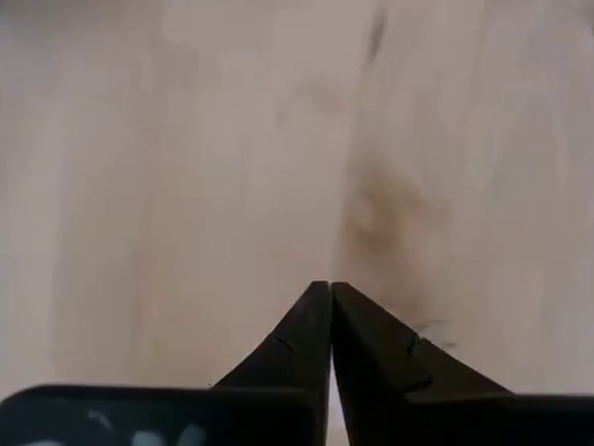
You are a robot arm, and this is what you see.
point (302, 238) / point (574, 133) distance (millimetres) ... 126
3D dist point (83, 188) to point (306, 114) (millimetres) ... 114
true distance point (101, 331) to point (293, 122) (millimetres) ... 140
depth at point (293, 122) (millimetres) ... 194
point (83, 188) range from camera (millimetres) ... 203
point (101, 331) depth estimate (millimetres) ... 208
